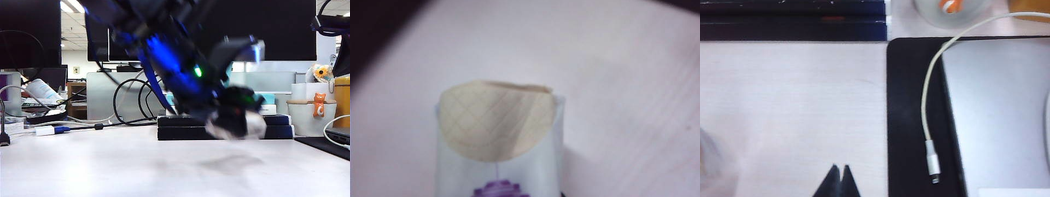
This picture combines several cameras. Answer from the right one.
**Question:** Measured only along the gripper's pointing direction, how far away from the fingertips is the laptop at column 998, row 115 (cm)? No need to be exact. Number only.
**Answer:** 11

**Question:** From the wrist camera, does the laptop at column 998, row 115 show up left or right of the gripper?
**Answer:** right

